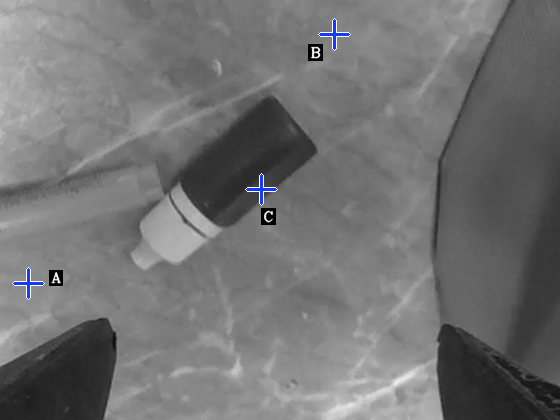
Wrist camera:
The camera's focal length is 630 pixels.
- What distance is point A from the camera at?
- 18.3 cm
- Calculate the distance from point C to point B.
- 4.7 cm
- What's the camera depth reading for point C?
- 16.8 cm
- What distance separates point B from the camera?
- 17.4 cm
